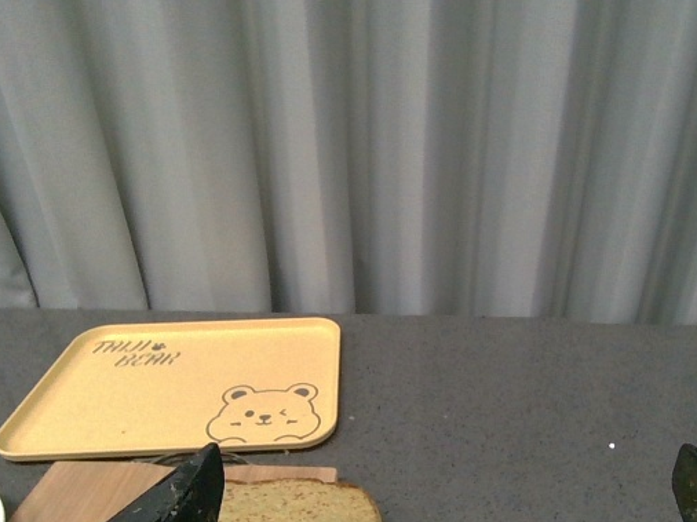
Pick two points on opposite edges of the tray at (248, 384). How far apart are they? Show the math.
Actual span ≈ 31.2 cm
Opposite edges: (30, 394), (338, 381)
Span in pixels = √((338 - 30)² + (394 - 381)²) = 308 px
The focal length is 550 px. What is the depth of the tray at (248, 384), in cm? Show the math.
Distance = focal length · actual span / span in pixels = 550 · 31.2 / 308 = 55.7 cm
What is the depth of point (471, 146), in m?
0.652
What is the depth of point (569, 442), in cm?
49.9
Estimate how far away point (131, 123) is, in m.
0.618
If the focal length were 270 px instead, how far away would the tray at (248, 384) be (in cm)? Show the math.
Distance = focal length · actual span / span in pixels = 270 · 31.2 / 308 = 27.4 cm
